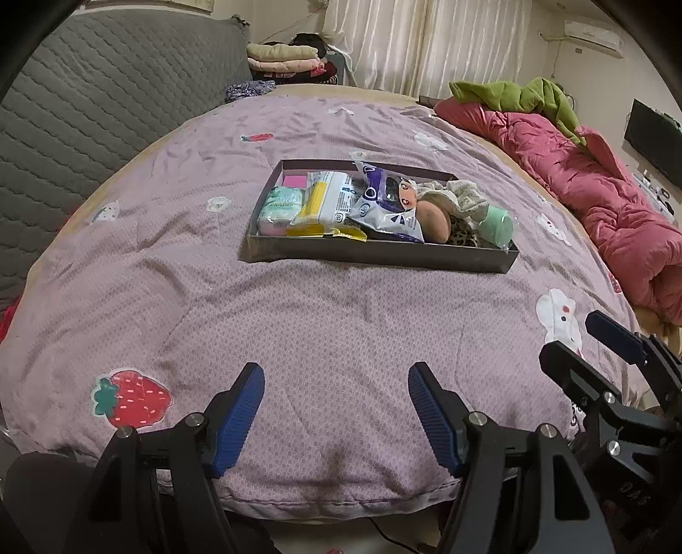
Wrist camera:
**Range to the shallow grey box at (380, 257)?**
25 centimetres

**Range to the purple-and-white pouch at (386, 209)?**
23 centimetres

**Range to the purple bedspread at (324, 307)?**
23 centimetres

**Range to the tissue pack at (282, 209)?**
26 centimetres

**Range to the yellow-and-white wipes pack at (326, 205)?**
24 centimetres

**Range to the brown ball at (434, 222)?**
24 centimetres

